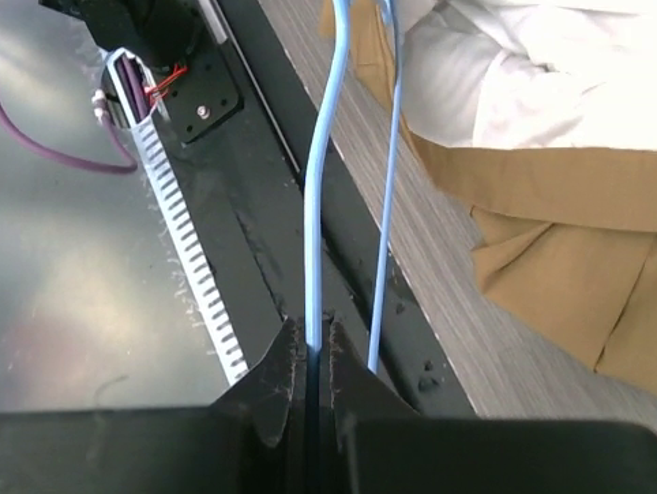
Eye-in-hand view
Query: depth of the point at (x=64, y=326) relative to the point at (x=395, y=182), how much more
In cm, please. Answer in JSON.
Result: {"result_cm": 11.6}
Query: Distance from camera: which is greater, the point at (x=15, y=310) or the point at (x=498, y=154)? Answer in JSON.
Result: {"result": "point at (x=15, y=310)"}
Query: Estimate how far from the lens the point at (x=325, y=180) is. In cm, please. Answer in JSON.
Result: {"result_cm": 43.3}
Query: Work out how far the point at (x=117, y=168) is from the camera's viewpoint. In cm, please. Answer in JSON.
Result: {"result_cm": 50.0}
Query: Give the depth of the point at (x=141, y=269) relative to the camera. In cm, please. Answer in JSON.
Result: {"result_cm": 48.8}
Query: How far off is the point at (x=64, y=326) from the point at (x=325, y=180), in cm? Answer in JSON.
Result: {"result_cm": 29.9}
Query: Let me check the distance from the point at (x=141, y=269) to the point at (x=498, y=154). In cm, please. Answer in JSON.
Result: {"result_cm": 32.5}
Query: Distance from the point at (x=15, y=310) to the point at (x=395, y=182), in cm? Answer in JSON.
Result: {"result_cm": 42.0}
